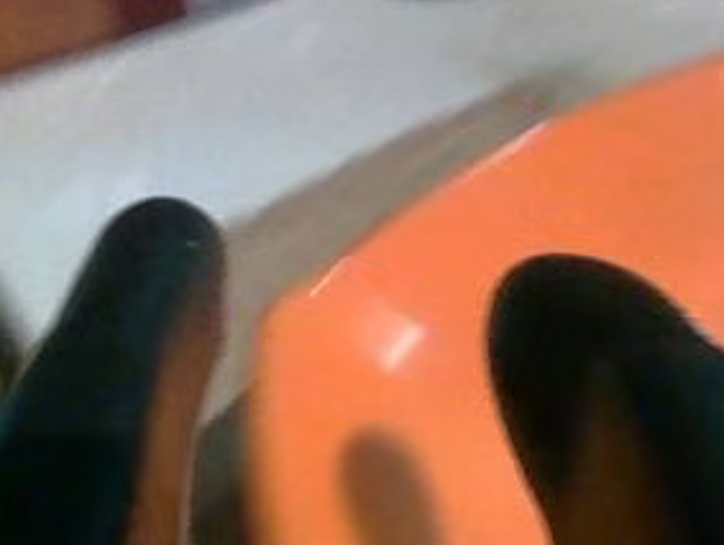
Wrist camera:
Euclidean distance the surface at x=359, y=518 to the surface at x=420, y=149 ... 6.5 in
Euclidean distance the surface at x=111, y=67 to the surface at x=313, y=438 ... 9.7 in
Euclidean distance the surface at x=65, y=142 to the surface at x=170, y=275 ... 10.0 in
lens-to-surface at x=313, y=438 distance ... 6.0 in
the surface at x=65, y=142 distance to camera ... 12.9 in
